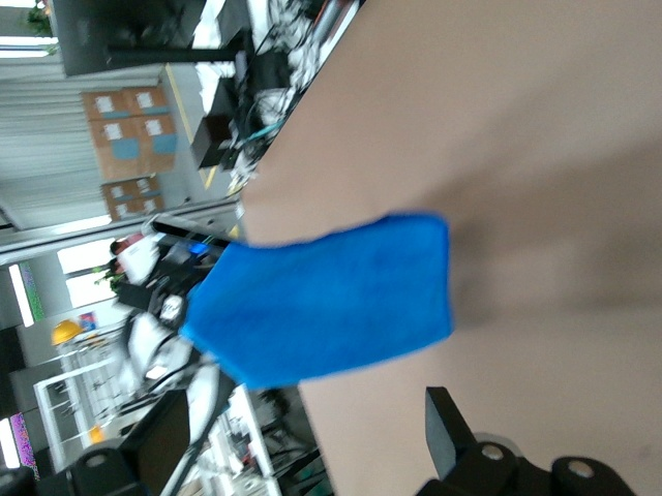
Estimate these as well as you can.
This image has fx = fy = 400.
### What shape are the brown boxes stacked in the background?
They are rectangular.

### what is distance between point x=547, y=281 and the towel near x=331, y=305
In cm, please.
30.3 centimetres

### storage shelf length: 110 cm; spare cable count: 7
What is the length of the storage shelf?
The storage shelf is 110 cm long.

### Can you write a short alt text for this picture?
A blue cloth lies on a beige table in a cluttered robotics workspace, seen sideways from a gripper camera.

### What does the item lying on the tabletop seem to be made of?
It seems to be made of soft, fuzzy fabric.

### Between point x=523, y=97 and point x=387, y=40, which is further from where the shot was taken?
point x=387, y=40

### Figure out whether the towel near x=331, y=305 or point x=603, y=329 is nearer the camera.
the towel near x=331, y=305

